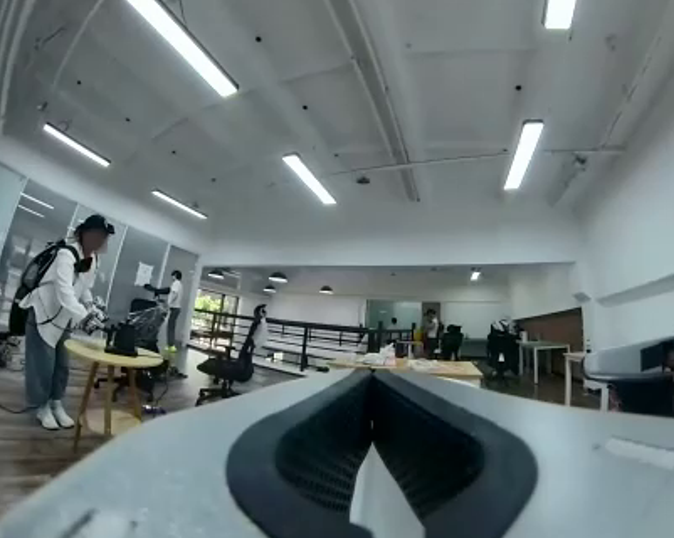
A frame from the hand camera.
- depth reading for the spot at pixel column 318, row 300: 18.3ft
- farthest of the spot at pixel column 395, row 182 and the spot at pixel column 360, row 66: The spot at pixel column 395, row 182
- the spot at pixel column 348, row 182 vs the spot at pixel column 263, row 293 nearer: The spot at pixel column 348, row 182
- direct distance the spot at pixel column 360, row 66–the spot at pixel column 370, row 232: 8.9ft
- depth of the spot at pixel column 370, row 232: 14.0ft
